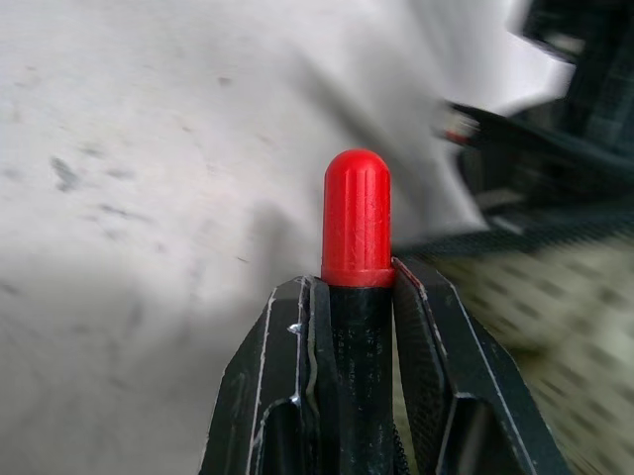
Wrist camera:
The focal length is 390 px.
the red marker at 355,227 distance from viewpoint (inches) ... 3.6
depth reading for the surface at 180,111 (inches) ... 4.4
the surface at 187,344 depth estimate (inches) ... 4.3
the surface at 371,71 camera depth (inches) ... 6.4
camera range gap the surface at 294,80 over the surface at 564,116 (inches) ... 1.1
